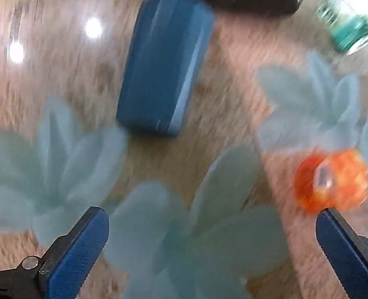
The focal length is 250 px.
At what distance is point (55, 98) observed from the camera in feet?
0.749

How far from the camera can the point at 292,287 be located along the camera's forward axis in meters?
0.218

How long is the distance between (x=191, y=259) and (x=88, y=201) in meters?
0.108

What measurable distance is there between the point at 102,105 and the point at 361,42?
13.57 inches

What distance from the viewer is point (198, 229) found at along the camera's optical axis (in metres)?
0.221

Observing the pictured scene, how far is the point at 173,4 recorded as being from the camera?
0.185 m

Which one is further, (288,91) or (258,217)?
(288,91)

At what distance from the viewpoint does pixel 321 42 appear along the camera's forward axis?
0.293 m

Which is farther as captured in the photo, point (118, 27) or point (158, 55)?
point (118, 27)

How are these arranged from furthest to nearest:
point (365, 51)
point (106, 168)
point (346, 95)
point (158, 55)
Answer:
point (365, 51)
point (346, 95)
point (106, 168)
point (158, 55)

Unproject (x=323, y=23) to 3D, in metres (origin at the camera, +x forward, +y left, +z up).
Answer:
(0.303, -0.210, 0.194)

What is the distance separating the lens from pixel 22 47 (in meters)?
0.234

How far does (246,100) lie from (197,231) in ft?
0.469

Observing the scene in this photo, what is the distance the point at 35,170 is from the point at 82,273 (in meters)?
0.166

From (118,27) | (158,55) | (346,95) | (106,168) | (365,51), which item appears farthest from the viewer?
(365,51)

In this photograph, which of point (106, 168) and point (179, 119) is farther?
point (106, 168)

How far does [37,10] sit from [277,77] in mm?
319

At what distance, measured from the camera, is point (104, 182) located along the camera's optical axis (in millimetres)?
219

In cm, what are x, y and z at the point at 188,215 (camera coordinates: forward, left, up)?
(22.3, -0.3, -6.1)

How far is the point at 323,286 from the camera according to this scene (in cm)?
22.1

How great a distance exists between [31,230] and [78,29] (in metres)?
0.220

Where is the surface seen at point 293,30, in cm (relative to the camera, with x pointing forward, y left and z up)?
(28.8, -14.7, 16.3)

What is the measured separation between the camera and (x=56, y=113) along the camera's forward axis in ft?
0.740
